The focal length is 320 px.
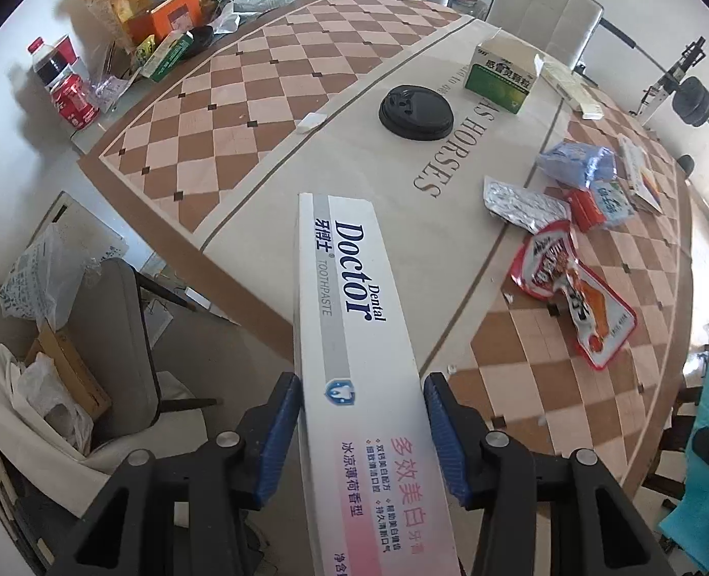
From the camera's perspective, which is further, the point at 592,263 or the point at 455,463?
the point at 592,263

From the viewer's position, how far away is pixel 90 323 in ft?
1.70

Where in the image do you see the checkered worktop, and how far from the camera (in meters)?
[267, 104], 0.337 meters

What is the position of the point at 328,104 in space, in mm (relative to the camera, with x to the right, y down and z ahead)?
(-32, -222, 335)

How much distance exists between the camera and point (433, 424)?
0.10m

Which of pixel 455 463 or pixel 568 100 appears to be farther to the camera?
pixel 568 100

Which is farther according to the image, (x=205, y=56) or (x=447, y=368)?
(x=205, y=56)

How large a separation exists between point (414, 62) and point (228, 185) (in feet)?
1.05

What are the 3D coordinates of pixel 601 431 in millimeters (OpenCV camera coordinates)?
(259, 148, 228)

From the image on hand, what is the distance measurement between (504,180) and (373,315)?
27.0 cm

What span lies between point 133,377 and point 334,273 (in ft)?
1.92

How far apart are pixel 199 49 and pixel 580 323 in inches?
25.86

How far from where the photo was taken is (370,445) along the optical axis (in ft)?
0.30

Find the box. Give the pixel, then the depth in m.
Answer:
(359, 385), 0.108 m

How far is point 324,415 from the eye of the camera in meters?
0.10

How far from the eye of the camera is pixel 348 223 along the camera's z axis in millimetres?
166

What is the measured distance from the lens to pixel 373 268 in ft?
0.49

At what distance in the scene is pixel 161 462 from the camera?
0.06 m

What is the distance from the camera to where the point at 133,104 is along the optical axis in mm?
352
